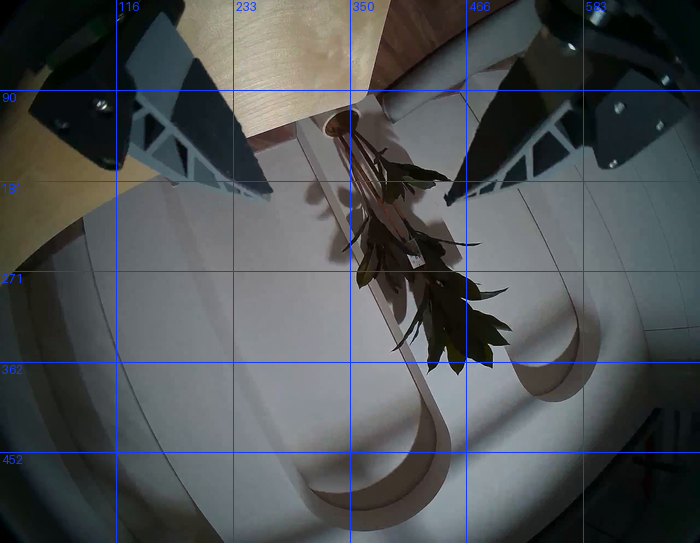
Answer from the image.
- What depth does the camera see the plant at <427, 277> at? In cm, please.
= 121
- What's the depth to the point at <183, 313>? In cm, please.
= 119
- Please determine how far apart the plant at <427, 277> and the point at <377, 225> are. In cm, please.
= 34
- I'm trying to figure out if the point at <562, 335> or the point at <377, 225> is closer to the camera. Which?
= point at <377, 225>
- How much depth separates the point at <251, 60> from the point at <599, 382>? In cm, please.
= 121
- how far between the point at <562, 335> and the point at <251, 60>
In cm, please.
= 221
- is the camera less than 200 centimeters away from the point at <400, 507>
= yes
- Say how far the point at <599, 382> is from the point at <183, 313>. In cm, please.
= 252
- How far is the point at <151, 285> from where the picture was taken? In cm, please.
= 118
